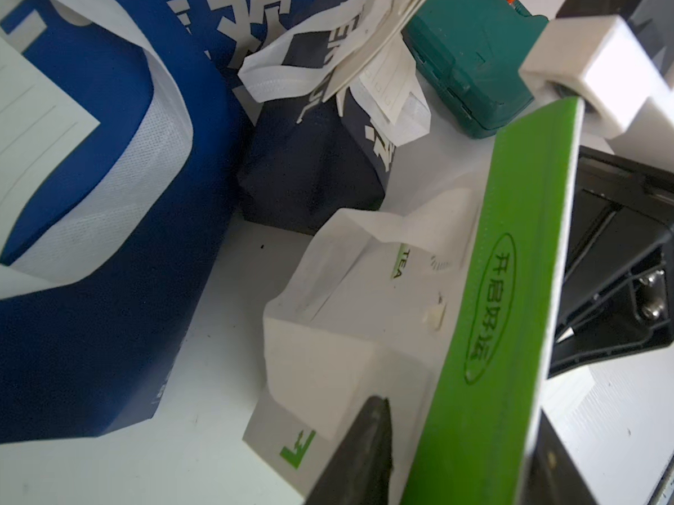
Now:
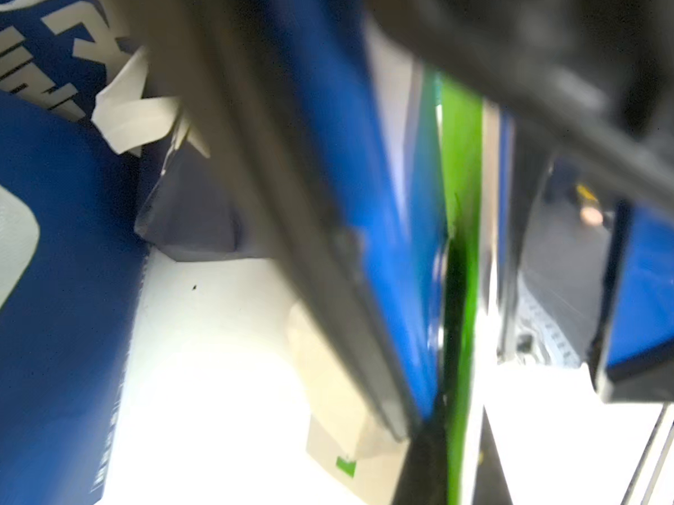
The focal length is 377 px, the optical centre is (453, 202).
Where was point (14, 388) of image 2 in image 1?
[141, 275]
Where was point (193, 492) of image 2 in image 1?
[229, 435]
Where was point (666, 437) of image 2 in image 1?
[672, 492]
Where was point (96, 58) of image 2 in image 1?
[231, 35]
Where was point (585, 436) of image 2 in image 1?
[594, 471]
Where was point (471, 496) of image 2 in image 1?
moved
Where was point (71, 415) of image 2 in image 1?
[162, 322]
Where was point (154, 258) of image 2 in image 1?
[235, 217]
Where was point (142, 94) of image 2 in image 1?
[283, 63]
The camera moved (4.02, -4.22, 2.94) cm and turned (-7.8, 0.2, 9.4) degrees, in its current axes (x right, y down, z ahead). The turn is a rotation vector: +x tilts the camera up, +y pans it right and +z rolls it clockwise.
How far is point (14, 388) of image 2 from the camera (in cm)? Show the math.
Match in image 1: (141, 275)
Lens distortion: small, but non-square pixels can throw off triangulation
Depth ≈ 16.5 cm
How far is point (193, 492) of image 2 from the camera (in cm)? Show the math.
Match in image 1: (229, 435)
Lens distortion: small, but non-square pixels can throw off triangulation
Depth ≈ 24.8 cm
